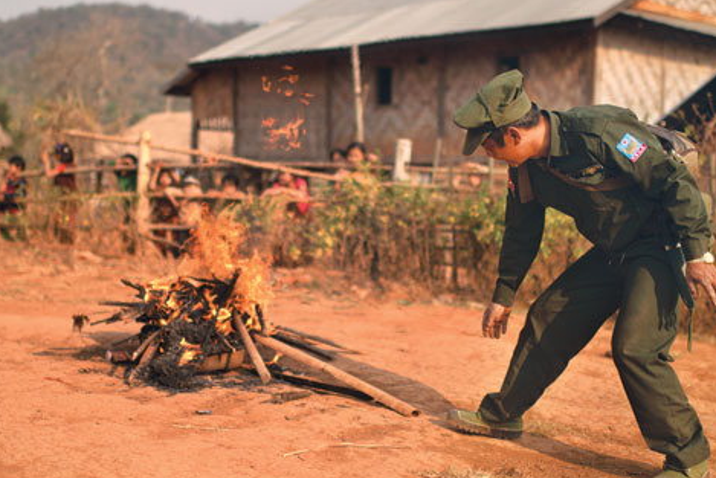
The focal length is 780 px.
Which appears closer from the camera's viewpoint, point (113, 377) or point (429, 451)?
point (429, 451)

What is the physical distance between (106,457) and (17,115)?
3034 centimetres

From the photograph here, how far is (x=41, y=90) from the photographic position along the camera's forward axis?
4249 centimetres

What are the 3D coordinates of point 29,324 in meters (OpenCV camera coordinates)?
(-2.53, 0.66, 6.20)

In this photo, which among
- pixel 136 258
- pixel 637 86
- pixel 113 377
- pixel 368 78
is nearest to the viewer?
pixel 113 377

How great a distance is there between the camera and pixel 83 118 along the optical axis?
2405cm

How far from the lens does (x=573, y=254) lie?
8059 mm

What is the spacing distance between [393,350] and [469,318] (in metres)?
1.77

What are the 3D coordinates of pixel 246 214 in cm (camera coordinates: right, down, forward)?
(-135, -29, 963)

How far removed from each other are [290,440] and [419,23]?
14119mm

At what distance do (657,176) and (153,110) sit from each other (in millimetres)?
57076

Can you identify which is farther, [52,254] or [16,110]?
[16,110]

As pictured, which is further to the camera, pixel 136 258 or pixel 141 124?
pixel 141 124

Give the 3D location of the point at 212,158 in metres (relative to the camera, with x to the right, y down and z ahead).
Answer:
(-1.88, -1.05, 10.40)

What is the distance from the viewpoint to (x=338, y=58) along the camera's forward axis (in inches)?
713

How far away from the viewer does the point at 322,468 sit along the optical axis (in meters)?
3.44

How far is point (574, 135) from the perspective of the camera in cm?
353

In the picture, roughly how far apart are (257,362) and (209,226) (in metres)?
1.07

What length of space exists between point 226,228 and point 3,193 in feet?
23.6

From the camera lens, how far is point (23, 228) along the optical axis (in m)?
11.0

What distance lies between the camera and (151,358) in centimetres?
486

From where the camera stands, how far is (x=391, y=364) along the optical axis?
563 cm

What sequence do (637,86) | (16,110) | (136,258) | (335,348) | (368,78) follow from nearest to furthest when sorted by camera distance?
(335,348) → (136,258) → (637,86) → (368,78) → (16,110)
